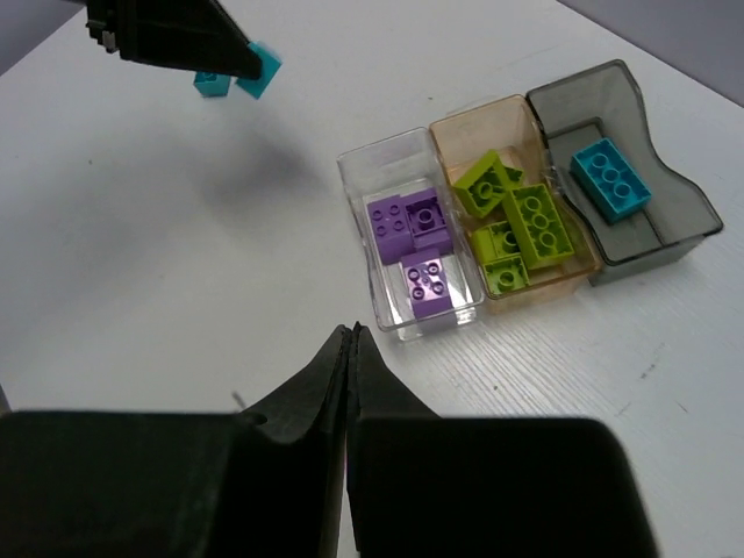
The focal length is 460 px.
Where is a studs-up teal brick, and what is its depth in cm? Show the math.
Pixel: (210, 84)
Endpoints: (195, 83), (229, 87)
Span in the image = sqrt((229 - 195)^2 + (87 - 83)^2) = 34 px
Real span ≈ 3.8 cm
Depth = focal length * real span / span in the image = 460 * 3.8 / 34 = 51.4 cm
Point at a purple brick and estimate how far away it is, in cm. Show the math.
Pixel: (424, 276)
Endpoints: (418, 252), (434, 314)
Span in the image = sqrt((434 - 418)^2 + (314 - 252)^2) = 64 px
Real span ≈ 5.3 cm
Depth = focal length * real span / span in the image = 460 * 5.3 / 64 = 38.1 cm
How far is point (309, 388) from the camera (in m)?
0.093
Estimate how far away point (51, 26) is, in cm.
65.4
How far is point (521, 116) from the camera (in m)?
0.380
